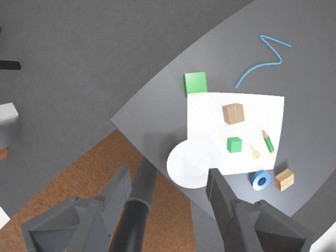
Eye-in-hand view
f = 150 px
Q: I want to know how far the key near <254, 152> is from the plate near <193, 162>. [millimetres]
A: 178 mm
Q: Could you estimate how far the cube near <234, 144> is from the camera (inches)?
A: 13.6 in
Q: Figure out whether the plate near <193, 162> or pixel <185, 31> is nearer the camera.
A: The plate near <193, 162>
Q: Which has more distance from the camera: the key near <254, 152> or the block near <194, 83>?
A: The key
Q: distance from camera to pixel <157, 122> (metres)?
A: 0.371 m
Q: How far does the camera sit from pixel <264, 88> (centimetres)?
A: 34.2 cm
